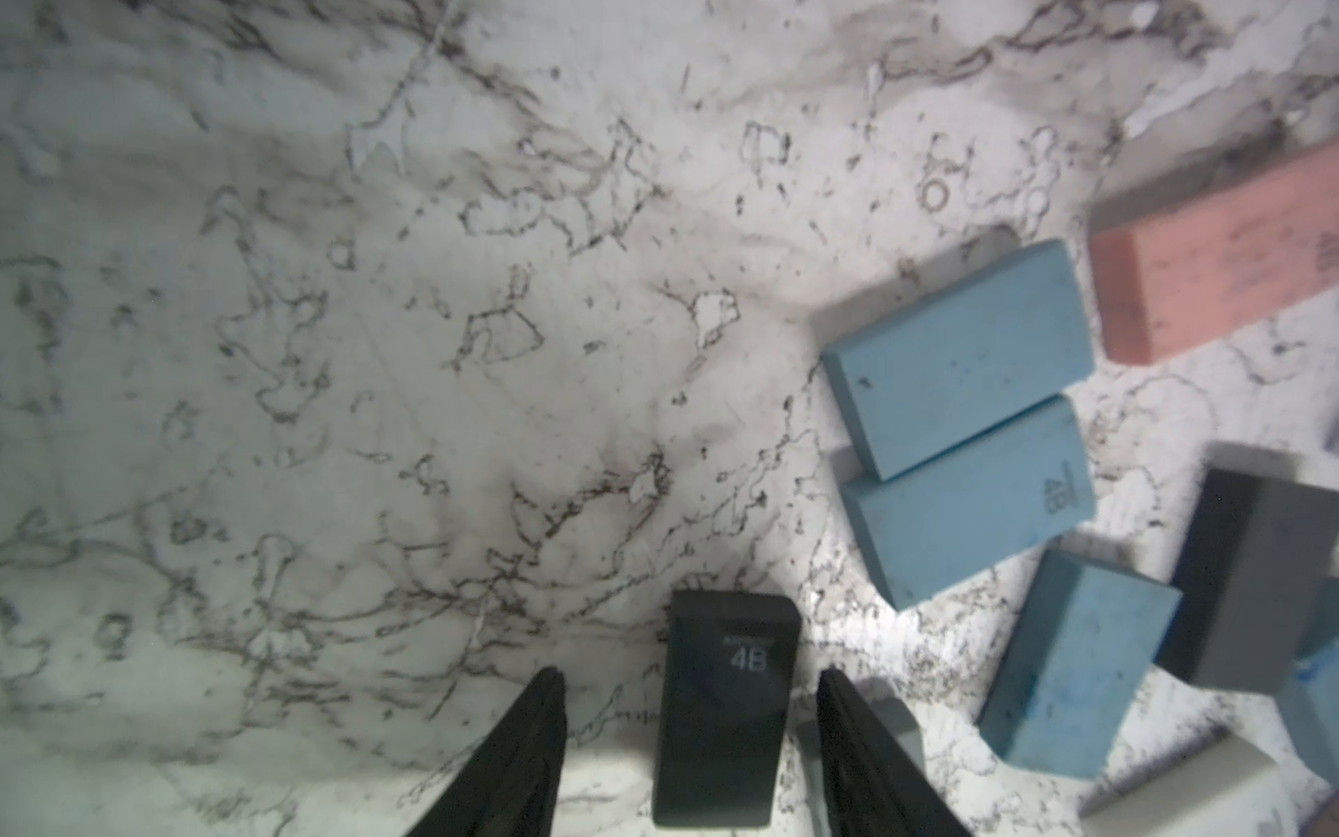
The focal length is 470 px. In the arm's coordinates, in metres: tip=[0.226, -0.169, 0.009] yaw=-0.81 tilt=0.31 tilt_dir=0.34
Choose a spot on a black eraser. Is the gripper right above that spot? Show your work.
Black eraser: at (725, 726)
Where the gripper would land: (684, 691)
Error right in the picture ≈ 0.006 m
Error up in the picture ≈ -0.001 m
Picture right, in the arm's axes = (cos(yaw), sin(yaw)) = (cos(-0.81), sin(-0.81)) = (0.689, -0.724)
Picture up, in the arm's axes = (-sin(yaw), cos(yaw)) = (0.724, 0.689)
Move = error right × picture right + error up × picture up = 0.006 × (0.689, -0.724) + (-0.001) × (0.724, 0.689) = (0.003, -0.005) m
Target = tip + move = (0.226, -0.169) + (0.003, -0.005) = (0.229, -0.174) m
Length of the move = √(0.003² + (-0.005)²) = 0.006 m
Lined up (within 0.02 m)? 0.006 < 0.02, so yes
